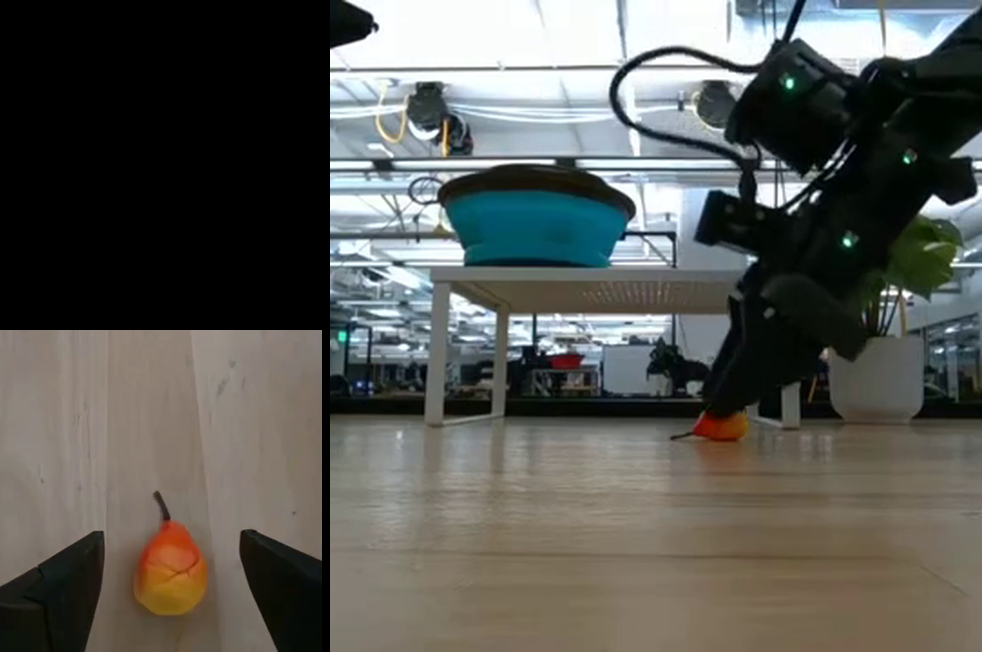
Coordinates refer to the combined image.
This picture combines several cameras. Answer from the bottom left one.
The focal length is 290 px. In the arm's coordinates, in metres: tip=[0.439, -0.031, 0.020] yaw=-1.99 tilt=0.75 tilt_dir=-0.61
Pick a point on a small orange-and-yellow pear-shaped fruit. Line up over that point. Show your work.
Small orange-and-yellow pear-shaped fruit: pixel (169, 570)
Spot straight below the gripper: (171, 541)
Error right in the picture ~ -0.002 m
Error up in the picture ~ -0.012 m
Picture right, in the arm's axes = (cos(yaw), sin(yaw)) = (cos(-1.99), sin(-1.99)) = (-0.407, -0.913)
Picture up, in the arm's axes = (-sin(yaw), cos(yaw)) = (0.913, -0.407)
Move = error right * picture right + error up * picture up = -0.002 * (-0.407, -0.913) + (-0.012) * (0.913, -0.407) = (-0.010, 0.007) m
New position = tip + move = (0.439, -0.031) + (-0.010, 0.007) = (0.429, -0.024) m
Length of the move = sqrt((-0.010)**2 + 0.007**2) = 0.012 m
Lined up to begin with (within 0.02 m)? 0.012 < 0.02, so yes
